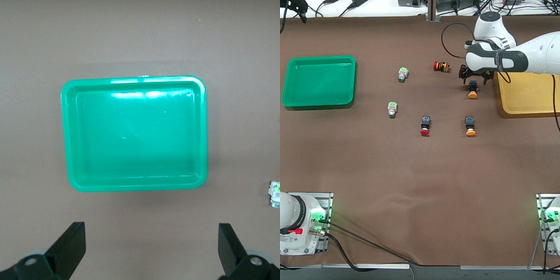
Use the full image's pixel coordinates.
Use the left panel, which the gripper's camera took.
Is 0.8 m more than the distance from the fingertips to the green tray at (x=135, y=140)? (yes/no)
yes
